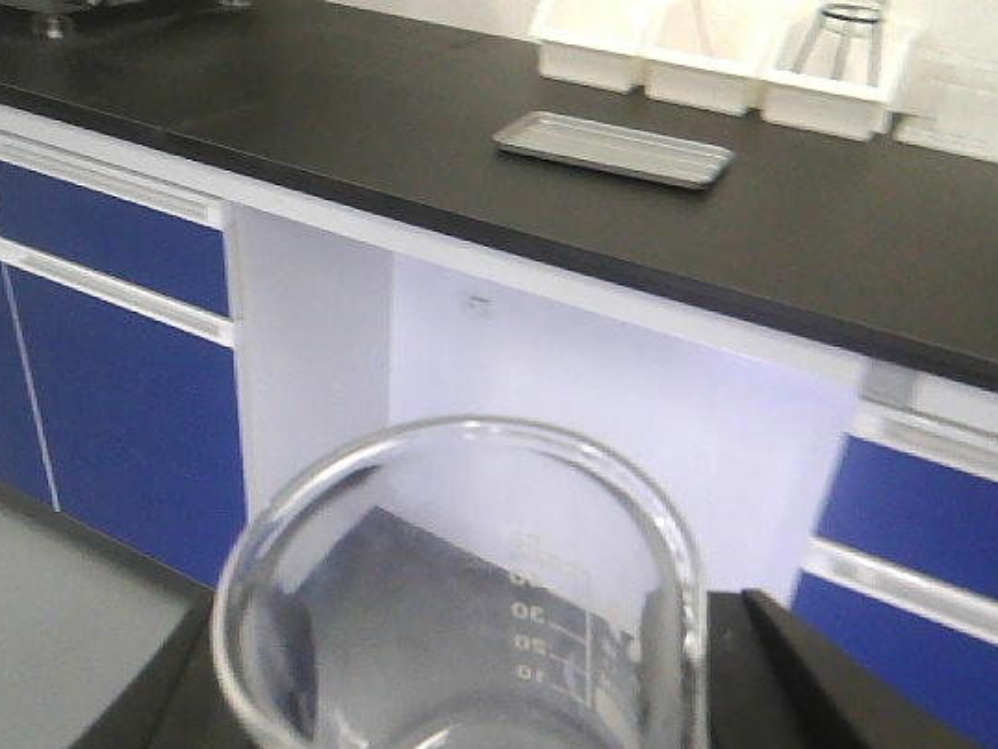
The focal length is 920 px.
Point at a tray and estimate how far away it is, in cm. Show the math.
Location: (540, 134)
Edge pixels: (505, 127), (723, 171)
Span in the image = √((723 - 505)² + (171 - 127)²) = 222 px
Actual span ≈ 25.1 cm
Distance from the camera = focal length × actual span / span in the image = 920 × 25.1 / 222 = 104.0 cm
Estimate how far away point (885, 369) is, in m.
0.722
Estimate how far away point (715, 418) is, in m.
1.185
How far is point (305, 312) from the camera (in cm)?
118.2
